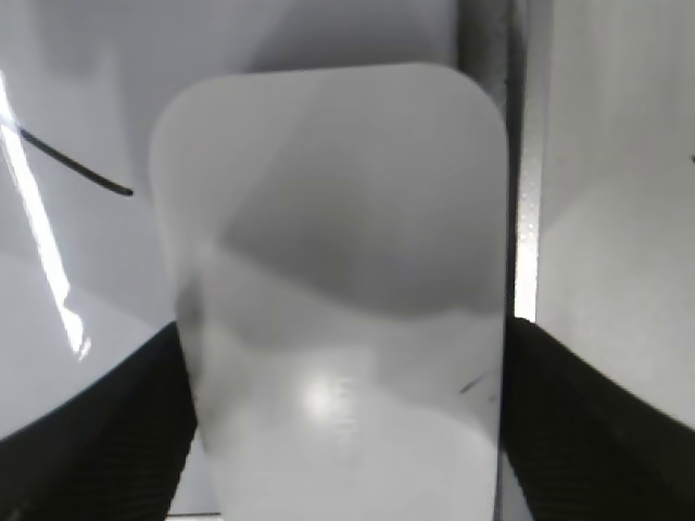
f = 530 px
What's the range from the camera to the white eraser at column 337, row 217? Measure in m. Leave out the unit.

0.091

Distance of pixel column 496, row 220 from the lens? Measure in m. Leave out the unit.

0.092

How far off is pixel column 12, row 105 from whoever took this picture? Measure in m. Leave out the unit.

0.116

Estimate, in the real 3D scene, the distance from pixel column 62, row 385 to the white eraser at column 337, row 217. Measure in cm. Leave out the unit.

10.5

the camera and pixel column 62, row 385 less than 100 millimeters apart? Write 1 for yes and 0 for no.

0

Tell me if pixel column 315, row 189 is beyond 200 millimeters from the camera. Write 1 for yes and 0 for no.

0

